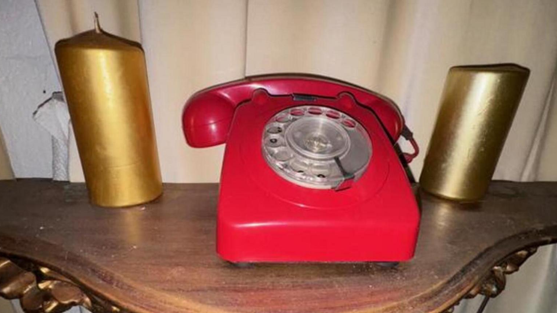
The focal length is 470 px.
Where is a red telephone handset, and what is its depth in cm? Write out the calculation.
Pixel: (230, 95)
Opposite edges: (184, 110), (394, 104)
Apparent span = √((394 - 184)² + (110 - 104)²) = 210 px
Actual span ≈ 22.1 cm
Depth = focal length · actual span / apparent span = 470 · 22.1 / 210 = 49.5 cm
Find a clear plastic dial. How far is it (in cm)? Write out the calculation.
Pixel: (317, 147)
Opposite edges: (263, 136), (370, 158)
Apparent span = √((370 - 263)² + (158 - 136)²) = 109 px
Actual span ≈ 10.3 cm
Depth = focal length · actual span / apparent span = 470 · 10.3 / 109 = 44.4 cm
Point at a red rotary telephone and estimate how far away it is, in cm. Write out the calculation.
Pixel: (307, 171)
Opposite edges: (187, 101), (416, 234)
Apparent span = √((416 - 187)² + (234 - 101)²) = 265 px
Actual span ≈ 24.2 cm
Depth = focal length · actual span / apparent span = 470 · 24.2 / 265 = 42.9 cm
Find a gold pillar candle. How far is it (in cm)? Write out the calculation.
Pixel: (111, 116)
Opposite edges: (97, 15), (130, 205)
Apparent span = √((130 - 97)² + (205 - 15)²) = 193 px
Actual span ≈ 18.0 cm
Depth = focal length · actual span / apparent span = 470 · 18.0 / 193 = 43.8 cm
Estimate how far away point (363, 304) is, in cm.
37.3
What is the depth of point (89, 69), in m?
0.410
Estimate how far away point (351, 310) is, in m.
0.367
